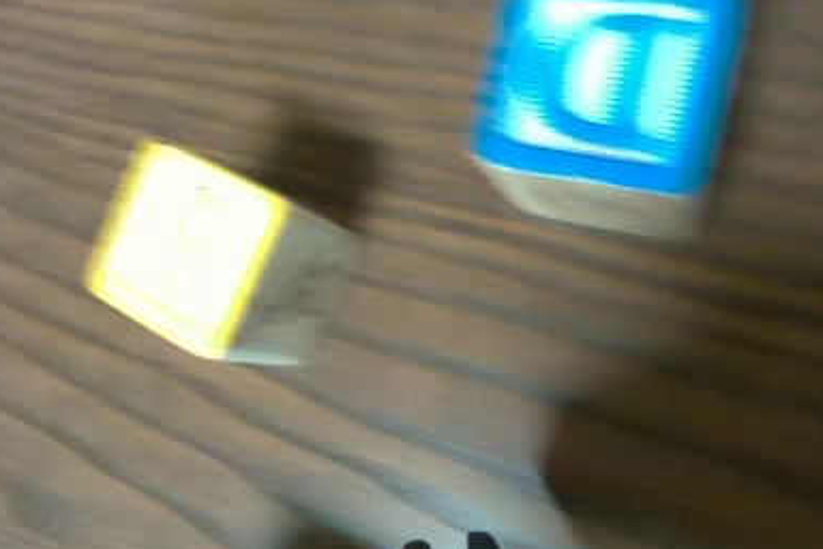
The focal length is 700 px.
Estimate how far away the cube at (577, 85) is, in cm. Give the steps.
Real span ~ 3.3 cm
Edge pixels: (494, 66), (722, 119)
Span in the image = sqrt((722 - 494)**2 + (119 - 66)**2) = 234 px
Distance from the camera = focal length * real span / span in the image = 700 * 3.3 / 234 = 9.9 cm
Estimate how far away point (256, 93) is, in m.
0.153
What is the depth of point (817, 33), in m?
0.116
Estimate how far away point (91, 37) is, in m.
0.170
